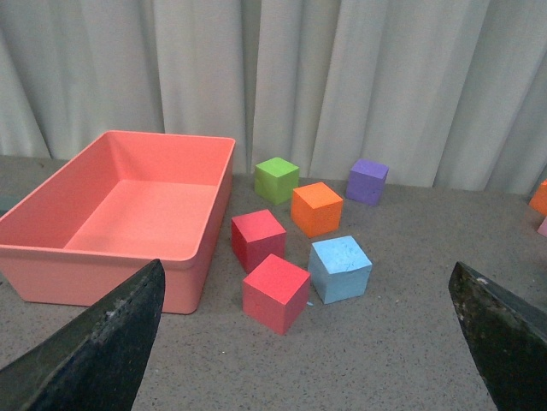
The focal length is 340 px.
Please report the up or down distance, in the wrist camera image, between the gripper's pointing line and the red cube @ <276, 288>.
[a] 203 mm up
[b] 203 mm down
[b] 203 mm down
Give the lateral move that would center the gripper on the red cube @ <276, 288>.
5 mm to the left
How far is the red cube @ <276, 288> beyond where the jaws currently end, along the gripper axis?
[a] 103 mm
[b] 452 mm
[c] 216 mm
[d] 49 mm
[c] 216 mm
